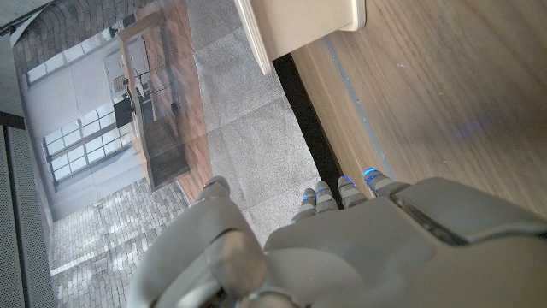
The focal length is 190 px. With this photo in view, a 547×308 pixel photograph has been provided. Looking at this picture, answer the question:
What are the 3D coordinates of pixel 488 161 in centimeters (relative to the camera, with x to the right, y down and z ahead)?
(13.6, -0.1, 12.1)

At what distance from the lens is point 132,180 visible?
536mm

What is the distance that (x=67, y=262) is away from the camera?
53.2 cm

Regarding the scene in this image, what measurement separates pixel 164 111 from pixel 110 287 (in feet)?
1.503

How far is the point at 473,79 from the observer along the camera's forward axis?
0.112 metres

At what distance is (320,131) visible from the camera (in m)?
0.530

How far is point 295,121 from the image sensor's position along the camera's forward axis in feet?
1.615

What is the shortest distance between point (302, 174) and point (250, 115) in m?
0.200

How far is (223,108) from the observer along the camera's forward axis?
52.6 centimetres

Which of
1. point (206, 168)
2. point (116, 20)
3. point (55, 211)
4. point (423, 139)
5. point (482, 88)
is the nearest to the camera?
point (482, 88)

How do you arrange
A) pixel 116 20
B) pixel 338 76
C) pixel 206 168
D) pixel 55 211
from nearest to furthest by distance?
pixel 338 76 < pixel 206 168 < pixel 55 211 < pixel 116 20

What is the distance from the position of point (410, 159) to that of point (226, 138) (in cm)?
42.2

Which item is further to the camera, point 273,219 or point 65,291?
point 65,291

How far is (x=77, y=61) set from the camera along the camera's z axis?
0.627m

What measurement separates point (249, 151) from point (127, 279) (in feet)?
1.462

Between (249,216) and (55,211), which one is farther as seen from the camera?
(55,211)

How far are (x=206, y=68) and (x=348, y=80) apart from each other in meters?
0.441

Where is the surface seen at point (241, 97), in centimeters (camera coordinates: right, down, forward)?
(-9.1, -16.8, 52.3)

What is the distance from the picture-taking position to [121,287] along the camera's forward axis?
0.500 m

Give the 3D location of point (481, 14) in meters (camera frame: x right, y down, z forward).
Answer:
(0.106, -0.070, 0.097)

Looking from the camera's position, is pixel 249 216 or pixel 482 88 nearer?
pixel 482 88

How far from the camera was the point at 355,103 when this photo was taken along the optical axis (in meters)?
0.269

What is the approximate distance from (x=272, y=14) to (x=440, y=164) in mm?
190
